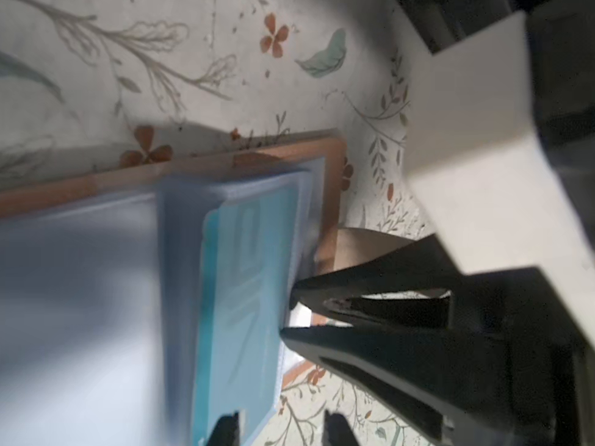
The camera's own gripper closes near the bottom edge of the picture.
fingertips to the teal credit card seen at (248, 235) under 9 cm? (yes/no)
yes
